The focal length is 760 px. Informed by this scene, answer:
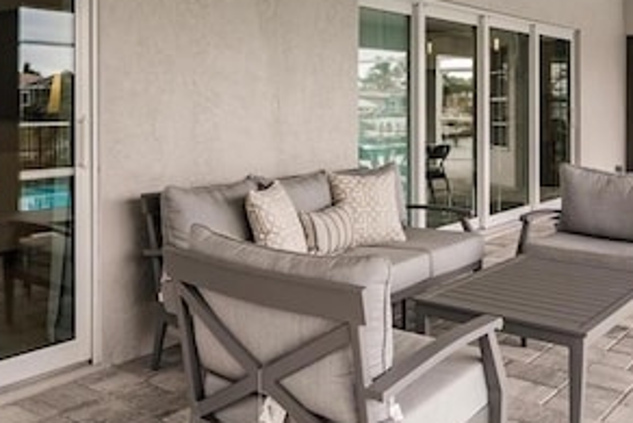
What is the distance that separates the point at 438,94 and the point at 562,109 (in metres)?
2.92

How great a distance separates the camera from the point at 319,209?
14.6 ft

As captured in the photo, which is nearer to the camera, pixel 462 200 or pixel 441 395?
pixel 441 395

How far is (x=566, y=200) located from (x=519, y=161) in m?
3.38

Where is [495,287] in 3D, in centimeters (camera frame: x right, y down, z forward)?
(79, 33, 357)

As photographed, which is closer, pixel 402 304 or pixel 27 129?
pixel 27 129

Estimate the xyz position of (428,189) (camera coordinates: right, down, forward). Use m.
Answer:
(0.94, -0.20, 6.62)

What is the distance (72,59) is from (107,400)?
1.57 metres

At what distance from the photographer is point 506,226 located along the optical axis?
25.9 feet

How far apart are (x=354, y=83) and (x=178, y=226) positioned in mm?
2250

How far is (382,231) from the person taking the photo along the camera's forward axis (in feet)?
14.9

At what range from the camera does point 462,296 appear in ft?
11.2

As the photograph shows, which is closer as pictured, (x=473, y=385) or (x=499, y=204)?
(x=473, y=385)

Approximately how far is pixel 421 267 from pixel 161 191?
144 centimetres

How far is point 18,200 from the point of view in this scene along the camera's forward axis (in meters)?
3.40

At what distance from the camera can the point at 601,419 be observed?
3353 millimetres

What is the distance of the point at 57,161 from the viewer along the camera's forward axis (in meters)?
3.50

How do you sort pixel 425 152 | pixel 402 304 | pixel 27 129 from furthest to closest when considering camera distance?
1. pixel 425 152
2. pixel 402 304
3. pixel 27 129

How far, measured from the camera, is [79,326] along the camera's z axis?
3.67 meters

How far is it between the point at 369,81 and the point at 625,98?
6.12 m

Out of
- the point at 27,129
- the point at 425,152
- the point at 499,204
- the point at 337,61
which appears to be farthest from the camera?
the point at 499,204

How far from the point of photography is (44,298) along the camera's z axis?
3.57 metres

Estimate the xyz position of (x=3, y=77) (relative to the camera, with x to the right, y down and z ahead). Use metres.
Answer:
(-1.41, -0.60, 3.24)
